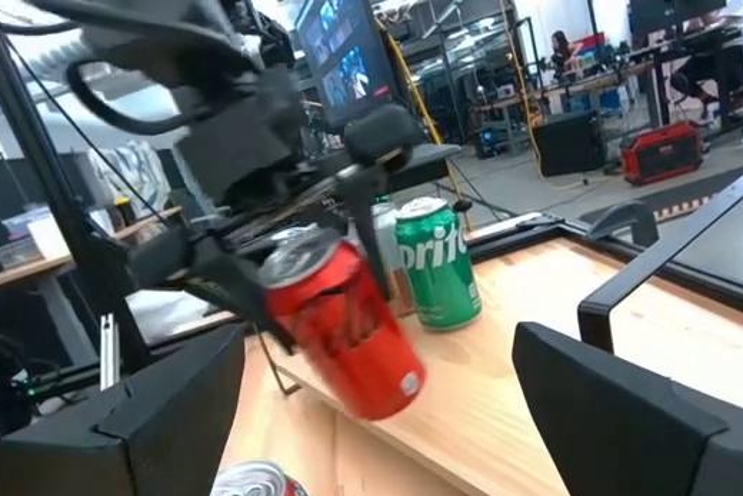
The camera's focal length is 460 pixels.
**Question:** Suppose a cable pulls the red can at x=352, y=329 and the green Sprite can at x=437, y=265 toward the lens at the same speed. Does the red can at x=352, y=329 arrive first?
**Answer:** yes

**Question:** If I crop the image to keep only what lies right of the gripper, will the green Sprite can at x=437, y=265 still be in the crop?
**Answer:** yes

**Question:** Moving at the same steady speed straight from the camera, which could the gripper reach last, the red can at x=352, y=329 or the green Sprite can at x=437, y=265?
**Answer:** the green Sprite can

